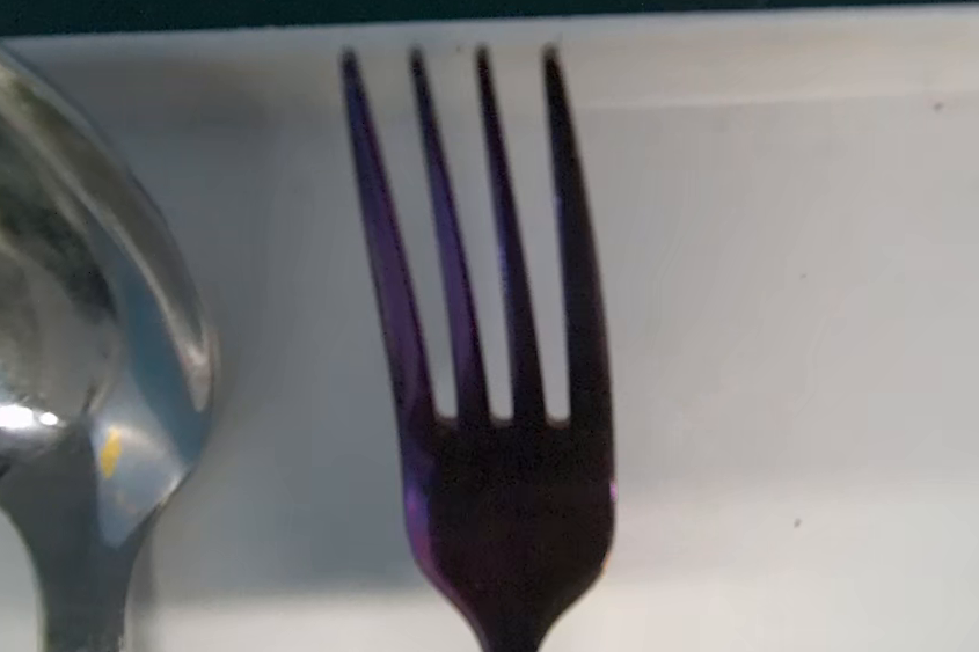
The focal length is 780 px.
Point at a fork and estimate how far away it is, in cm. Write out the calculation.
Location: (506, 480)
Edge pixels: (402, 477), (612, 446)
Span in pixels = sqrt((612 - 402)^2 + (477 - 446)^2) = 212 px
Actual span ≈ 2.5 cm
Distance from the camera = focal length * actual span / span in pixels = 780 * 2.5 / 212 = 9.2 cm
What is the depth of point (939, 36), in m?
0.105
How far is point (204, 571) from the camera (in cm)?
11.6
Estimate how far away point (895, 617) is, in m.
0.129
